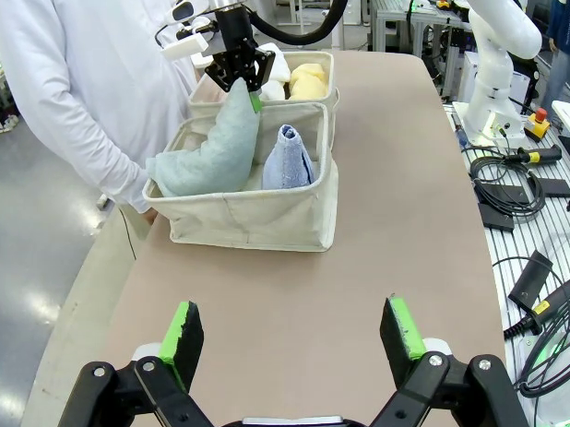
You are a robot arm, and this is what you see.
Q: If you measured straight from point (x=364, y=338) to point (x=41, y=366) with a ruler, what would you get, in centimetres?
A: 170.5 centimetres
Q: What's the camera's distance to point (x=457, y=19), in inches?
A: 74.0 inches
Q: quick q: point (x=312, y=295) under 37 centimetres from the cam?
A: no
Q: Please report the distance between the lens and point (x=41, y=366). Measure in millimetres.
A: 1254 millimetres
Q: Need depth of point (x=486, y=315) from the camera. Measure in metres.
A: 0.412 metres
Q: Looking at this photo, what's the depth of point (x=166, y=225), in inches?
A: 23.1 inches
